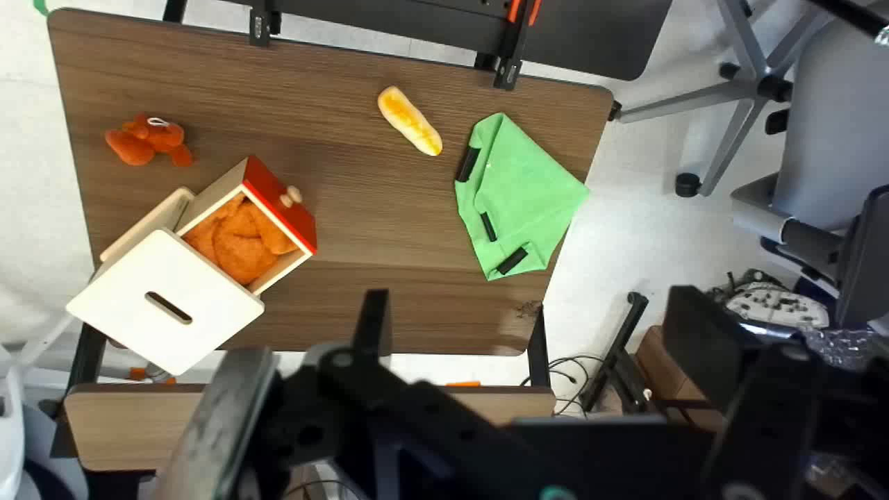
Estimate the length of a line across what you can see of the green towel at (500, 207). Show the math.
Actual size ≈ 15.6 cm
Opposite edges: (471, 240), (547, 155)
Apparent size = √((547 − 471)² + (240 − 155)²) = 114 px
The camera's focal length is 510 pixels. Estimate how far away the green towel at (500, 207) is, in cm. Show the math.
Depth = focal length × actual size ÷ apparent size = 510 × 15.6 ÷ 114 = 69.8 cm
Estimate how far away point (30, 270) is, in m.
1.39
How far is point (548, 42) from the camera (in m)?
0.59
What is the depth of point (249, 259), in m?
0.60
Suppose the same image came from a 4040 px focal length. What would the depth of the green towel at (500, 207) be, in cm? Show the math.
Depth = focal length × actual size ÷ apparent size = 4040 × 15.6 ÷ 114 = 552.8 cm
